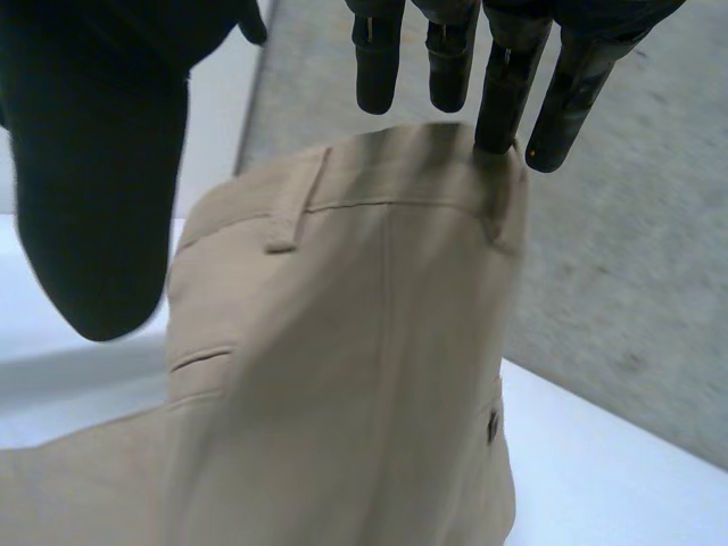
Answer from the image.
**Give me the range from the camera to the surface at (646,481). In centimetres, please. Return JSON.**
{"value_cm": 43.8}

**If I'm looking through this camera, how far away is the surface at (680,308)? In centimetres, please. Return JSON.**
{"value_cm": 53.0}

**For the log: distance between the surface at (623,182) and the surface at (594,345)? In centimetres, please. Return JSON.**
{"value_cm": 21.1}

